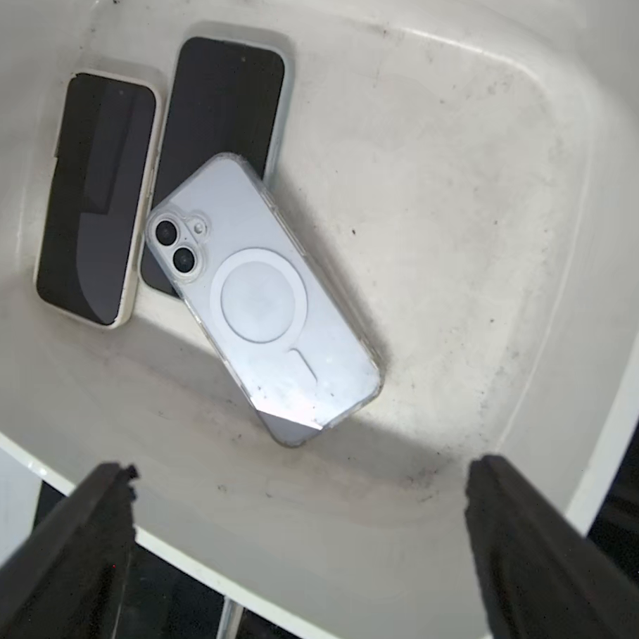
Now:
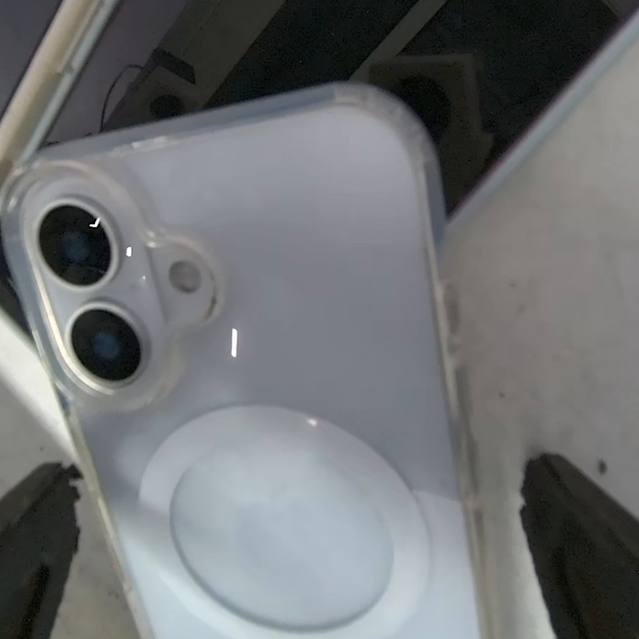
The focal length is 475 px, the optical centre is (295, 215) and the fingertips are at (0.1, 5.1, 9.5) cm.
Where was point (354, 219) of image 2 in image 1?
[242, 194]
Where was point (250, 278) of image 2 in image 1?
[217, 219]
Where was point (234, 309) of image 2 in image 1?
[216, 230]
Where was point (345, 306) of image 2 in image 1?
[251, 220]
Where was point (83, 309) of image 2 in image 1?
[174, 250]
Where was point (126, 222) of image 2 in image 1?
[178, 219]
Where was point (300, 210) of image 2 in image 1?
[229, 199]
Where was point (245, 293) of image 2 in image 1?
[218, 224]
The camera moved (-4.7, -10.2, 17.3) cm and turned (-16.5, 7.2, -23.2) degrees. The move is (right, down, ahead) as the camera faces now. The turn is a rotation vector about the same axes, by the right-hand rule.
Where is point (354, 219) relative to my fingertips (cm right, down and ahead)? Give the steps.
Match in image 1: (242, 194)
Lens distortion: small
Corrected for the turn = (242, 194) rotated by (16.5, -7.2, 23.2) degrees = (219, 19)
Disparity in y = 19 - 219 = -200 px
Pixels from centre = 19 - 215 = -196 px
Depth = (focal length · move down - pixels from centre · move ahead) / disparity = (475 · (-10.2) - (-196) · 17.3) / (-200) = (-4845 - (-3390.8)) / (-200) = -1454.2 / (-200) = 7.3 cm
Right of the camera = (x - centre x) · depth / focal length = (354 - 295) · 7.3 / 475 = 0.9 cm
Down from the camera = (y - centre y) · depth / focal length = (219 - 215) · 7.3 / 475 = 0.1 cm
Offset = (right, down, depth) - fingertips = (0.9, 0.1, 7.3) - (0.1, 5.1, 9.5) = (0.8, -5.0, -2.2) cm
Between the fingers? no
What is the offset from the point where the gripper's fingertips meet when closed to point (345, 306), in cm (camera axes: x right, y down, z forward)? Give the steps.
Match in image 1: (251, 220)
Lens distortion: small
Corrected for the turn = (251, 220) rotated by (16.5, -7.2, 23.2) degrees = (218, 50)
Disparity in y = 50 - 306 = -256 px
Pixels from centre = 50 - 215 = -165 px
Depth = (focal length · move down - pixels from centre · move ahead) / disparity = (475 · (-10.2) - (-165) · 17.3) / (-256) = (-4845 - (-2854.5)) / (-256) = -1990.5 / (-256) = 7.8 cm
Right of the camera = (x - centre x) · depth / focal length = (345 - 295) · 7.8 / 475 = 0.8 cm
Down from the camera = (y - centre y) · depth / focal length = (306 - 215) · 7.8 / 475 = 1.5 cm
Offset = (right, down, depth) - fingertips = (0.8, 1.5, 7.8) - (0.1, 5.1, 9.5) = (0.7, -3.6, -1.7) cm
Between the fingers? no
